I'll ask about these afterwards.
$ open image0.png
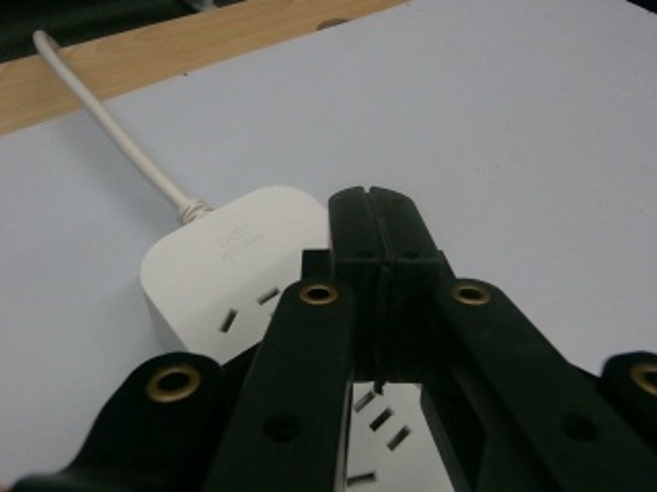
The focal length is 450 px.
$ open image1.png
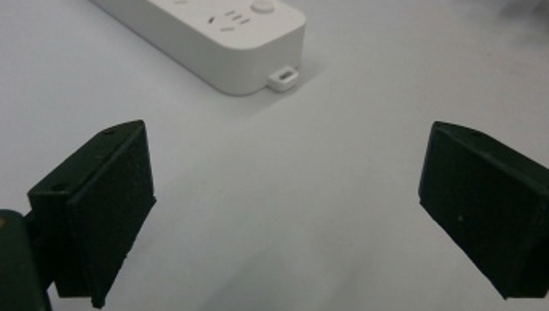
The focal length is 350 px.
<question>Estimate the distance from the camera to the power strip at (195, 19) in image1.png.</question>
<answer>20.0 centimeters</answer>
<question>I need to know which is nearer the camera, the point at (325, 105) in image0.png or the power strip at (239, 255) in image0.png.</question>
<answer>The power strip at (239, 255) in image0.png</answer>
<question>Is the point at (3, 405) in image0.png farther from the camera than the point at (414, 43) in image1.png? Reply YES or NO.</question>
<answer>NO</answer>
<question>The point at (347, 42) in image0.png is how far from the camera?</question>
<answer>30.2 centimeters</answer>
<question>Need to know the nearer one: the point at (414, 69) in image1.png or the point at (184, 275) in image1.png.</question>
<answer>The point at (184, 275) in image1.png</answer>
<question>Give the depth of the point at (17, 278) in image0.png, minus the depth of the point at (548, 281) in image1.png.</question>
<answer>9.2 centimeters</answer>
